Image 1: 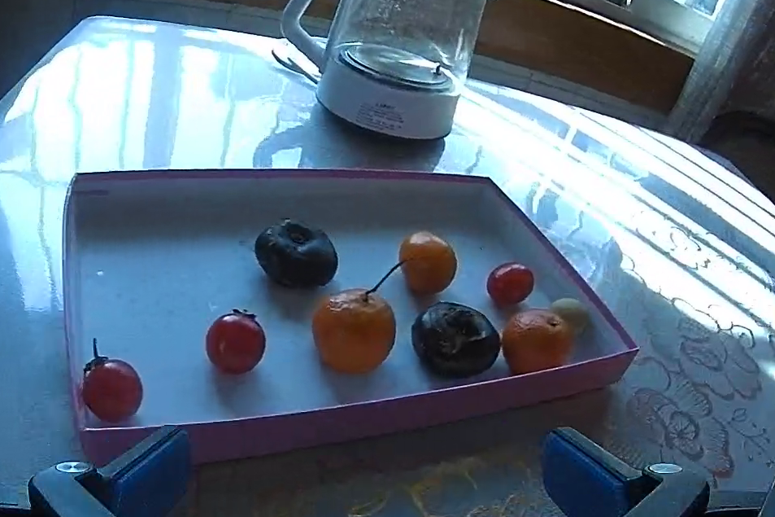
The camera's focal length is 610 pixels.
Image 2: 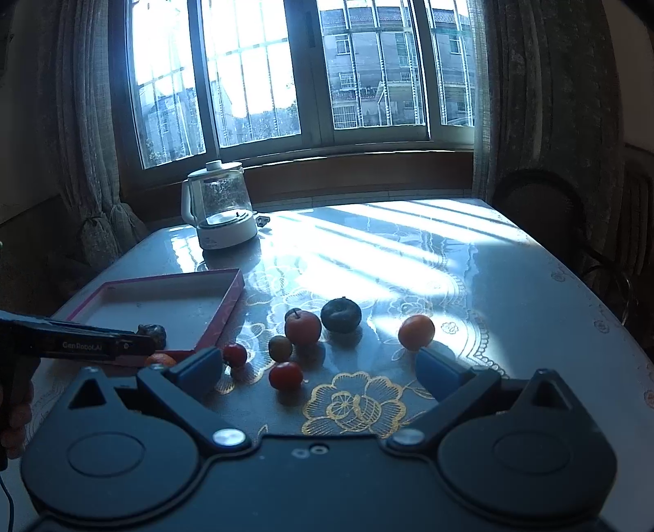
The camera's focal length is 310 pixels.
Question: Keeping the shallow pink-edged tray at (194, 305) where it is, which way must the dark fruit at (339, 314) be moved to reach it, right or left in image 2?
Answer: left

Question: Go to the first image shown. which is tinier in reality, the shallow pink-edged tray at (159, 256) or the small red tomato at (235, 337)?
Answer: the small red tomato

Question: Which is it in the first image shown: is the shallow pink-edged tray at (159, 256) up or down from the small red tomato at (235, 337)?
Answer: up

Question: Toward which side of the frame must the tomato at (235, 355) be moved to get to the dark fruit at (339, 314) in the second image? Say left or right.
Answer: right

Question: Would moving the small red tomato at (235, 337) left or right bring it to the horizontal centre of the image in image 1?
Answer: right

